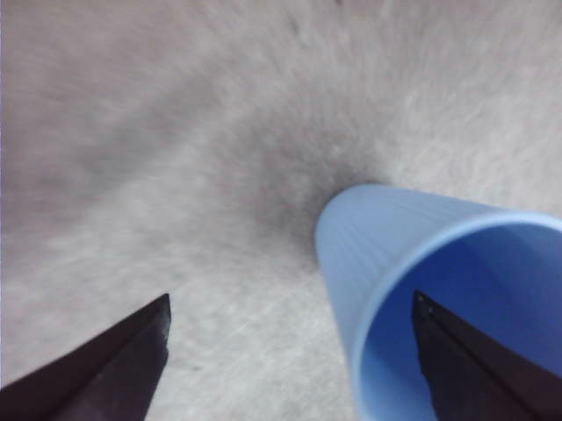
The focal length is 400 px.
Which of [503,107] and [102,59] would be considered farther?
[503,107]

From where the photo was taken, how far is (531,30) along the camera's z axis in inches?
8.26

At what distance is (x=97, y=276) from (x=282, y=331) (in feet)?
0.334

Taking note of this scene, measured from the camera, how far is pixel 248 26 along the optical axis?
0.613 ft

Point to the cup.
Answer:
(412, 272)

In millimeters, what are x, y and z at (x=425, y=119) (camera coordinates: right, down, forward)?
(70, -48, 211)

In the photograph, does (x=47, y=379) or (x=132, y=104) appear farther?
(x=132, y=104)

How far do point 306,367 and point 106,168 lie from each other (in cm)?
15.4

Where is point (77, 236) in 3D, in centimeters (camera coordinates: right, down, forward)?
(-10.4, 1.3, 19.5)

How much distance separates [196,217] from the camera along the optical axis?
0.202 metres

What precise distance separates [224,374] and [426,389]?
0.122 meters

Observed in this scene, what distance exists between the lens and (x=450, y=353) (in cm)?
9.7

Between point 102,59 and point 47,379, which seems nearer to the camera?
point 47,379

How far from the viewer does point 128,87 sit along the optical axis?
18.4 cm

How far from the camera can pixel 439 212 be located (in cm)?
12.0

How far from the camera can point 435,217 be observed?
117 millimetres

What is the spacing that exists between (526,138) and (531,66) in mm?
38

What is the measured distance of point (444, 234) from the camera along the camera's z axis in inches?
4.02
